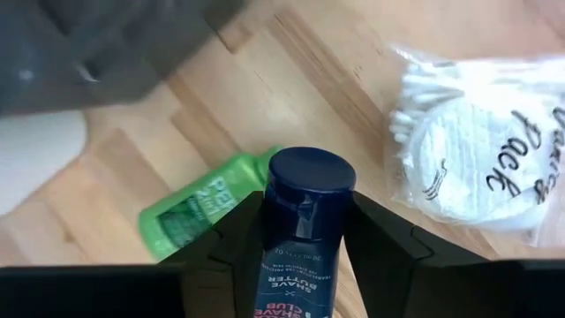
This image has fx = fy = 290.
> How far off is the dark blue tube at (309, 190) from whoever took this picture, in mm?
About 83 millimetres.
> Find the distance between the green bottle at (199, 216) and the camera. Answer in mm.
About 156 millimetres.
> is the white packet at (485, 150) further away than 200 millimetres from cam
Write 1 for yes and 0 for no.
0
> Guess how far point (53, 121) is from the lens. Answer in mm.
About 195 millimetres.
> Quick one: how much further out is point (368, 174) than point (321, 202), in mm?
About 80 millimetres.
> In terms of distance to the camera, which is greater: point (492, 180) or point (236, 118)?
Point (236, 118).
